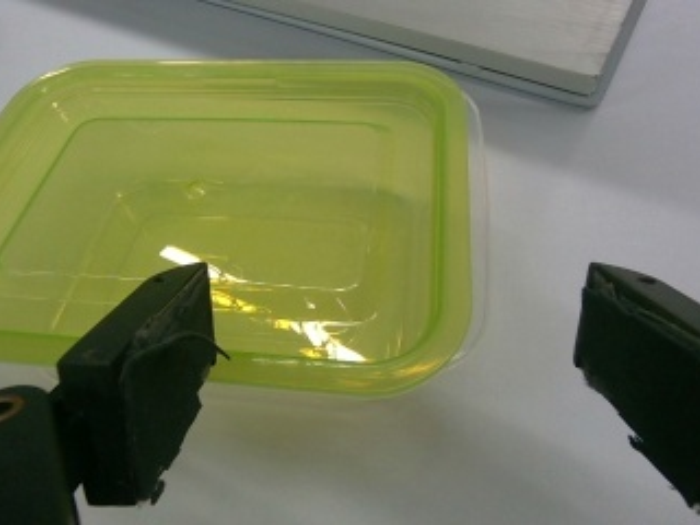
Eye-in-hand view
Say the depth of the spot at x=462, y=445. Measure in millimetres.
Its depth is about 137 millimetres.
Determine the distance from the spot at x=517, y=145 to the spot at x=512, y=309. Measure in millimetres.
About 79 millimetres, straight-line.
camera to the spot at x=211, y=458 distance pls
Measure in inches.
The camera is 5.5 inches from the spot at x=211, y=458.
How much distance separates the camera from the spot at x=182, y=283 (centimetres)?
Roughly 8.5 centimetres from the viewpoint.
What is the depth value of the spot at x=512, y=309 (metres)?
It's about 0.159 metres away.
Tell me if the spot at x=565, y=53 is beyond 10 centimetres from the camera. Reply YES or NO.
YES.
